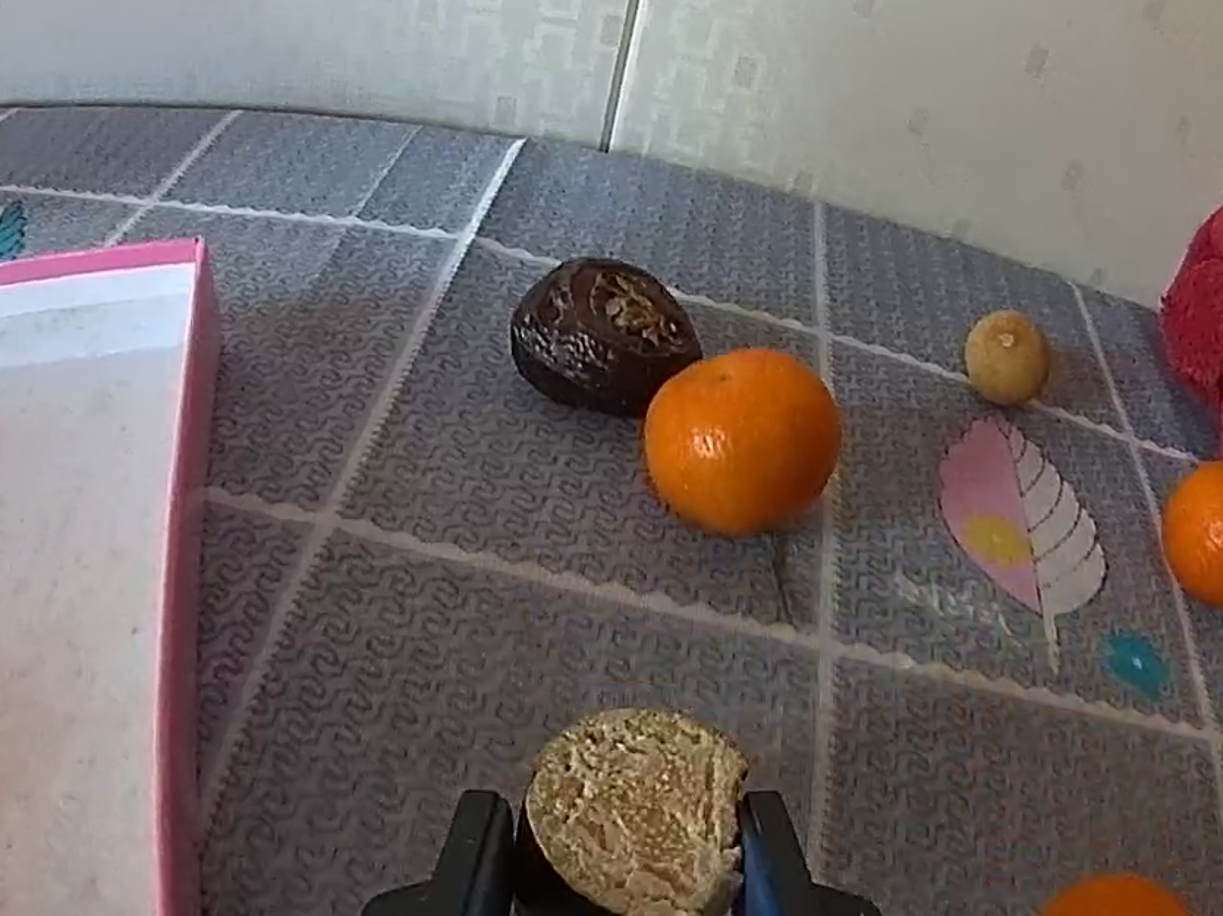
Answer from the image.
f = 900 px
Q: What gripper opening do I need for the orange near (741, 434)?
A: around 3.9 cm
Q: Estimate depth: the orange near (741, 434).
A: around 16.8 cm
